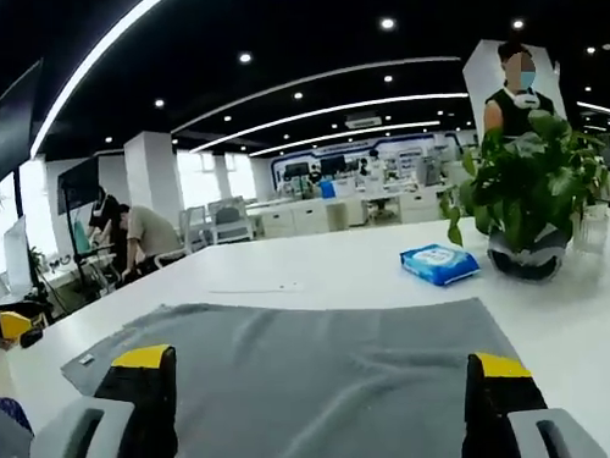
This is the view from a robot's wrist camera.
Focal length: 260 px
Can you tell how far the spot at column 428, row 199 is from the camera? 2.34 meters
What is the direct line distance between the spot at column 348, row 73 and the spot at column 347, row 229? 2.35 meters
distance from camera to the spot at column 348, row 134? 5.23 meters
